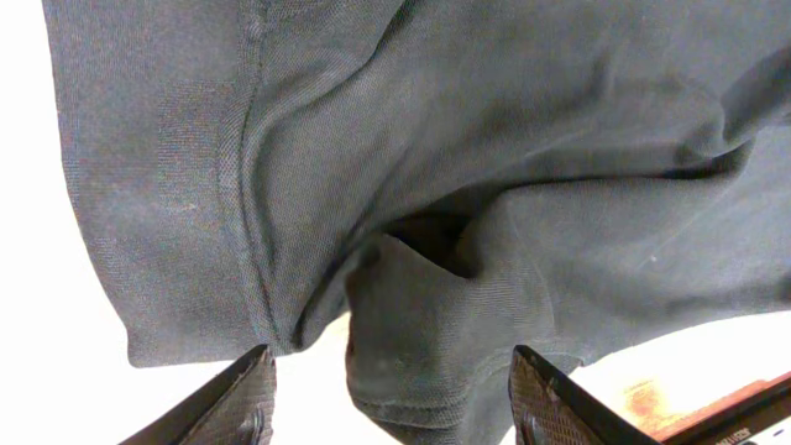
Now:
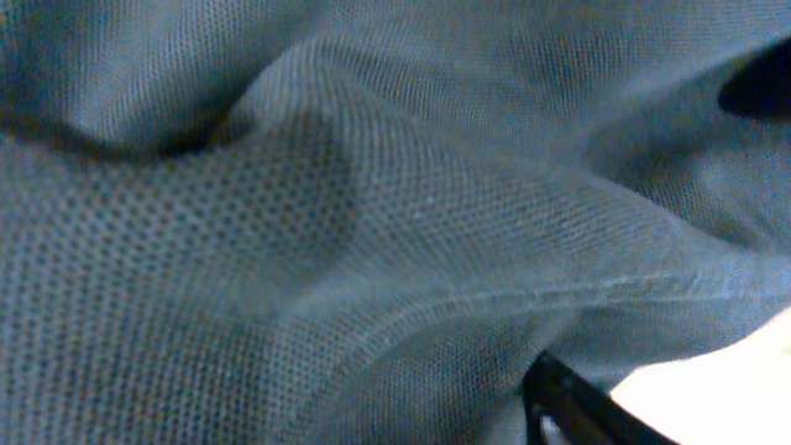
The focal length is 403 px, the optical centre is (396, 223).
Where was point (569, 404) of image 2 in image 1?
on the gripper
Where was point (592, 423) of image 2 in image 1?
on the gripper
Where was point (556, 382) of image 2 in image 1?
on the gripper
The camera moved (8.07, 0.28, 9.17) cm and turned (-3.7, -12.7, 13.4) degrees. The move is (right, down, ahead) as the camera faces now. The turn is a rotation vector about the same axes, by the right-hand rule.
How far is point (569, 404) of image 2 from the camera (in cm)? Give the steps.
In image 1: it moves with the camera, so can't triangulate
Estimated depth ~ 7.1 cm
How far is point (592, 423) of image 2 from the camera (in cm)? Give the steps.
In image 1: it moves with the camera, so can't triangulate
Estimated depth ~ 6.3 cm
